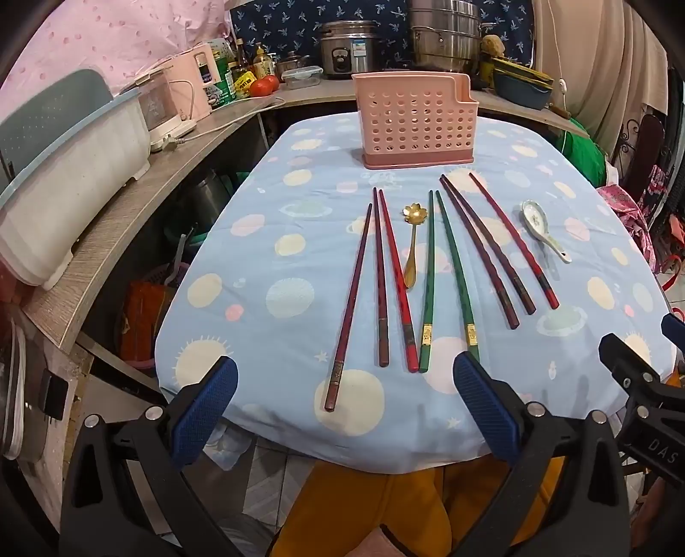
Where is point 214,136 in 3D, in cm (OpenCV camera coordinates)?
(-26.1, -28.5, 43.1)

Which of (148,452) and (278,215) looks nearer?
(148,452)

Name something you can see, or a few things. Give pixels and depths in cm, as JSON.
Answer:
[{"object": "flower-shaped bowl", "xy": [415, 214], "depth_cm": 28.8}, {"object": "pink perforated plastic utensil holder", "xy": [413, 127], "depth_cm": 32.3}, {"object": "wooden counter", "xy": [141, 206], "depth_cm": 29.3}, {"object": "light-blue planet-print tablecloth", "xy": [266, 240], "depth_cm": 30.1}]

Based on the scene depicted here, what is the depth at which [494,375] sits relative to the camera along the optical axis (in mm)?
173

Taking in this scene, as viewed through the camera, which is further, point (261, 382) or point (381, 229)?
point (381, 229)

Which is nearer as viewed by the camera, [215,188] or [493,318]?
[493,318]

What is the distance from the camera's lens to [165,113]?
1.542 feet

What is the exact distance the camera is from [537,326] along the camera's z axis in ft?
0.62

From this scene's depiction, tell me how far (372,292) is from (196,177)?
599 mm

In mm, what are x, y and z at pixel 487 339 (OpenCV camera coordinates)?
(121, 51, 192)

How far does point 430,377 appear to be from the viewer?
182 millimetres

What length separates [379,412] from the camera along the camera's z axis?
172 mm

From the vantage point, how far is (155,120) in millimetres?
449

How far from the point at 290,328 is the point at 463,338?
0.15 metres

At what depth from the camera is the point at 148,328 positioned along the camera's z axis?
40.9cm

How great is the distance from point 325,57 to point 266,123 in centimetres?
37.2

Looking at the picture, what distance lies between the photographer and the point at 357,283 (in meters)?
0.24

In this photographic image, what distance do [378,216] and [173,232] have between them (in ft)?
1.98
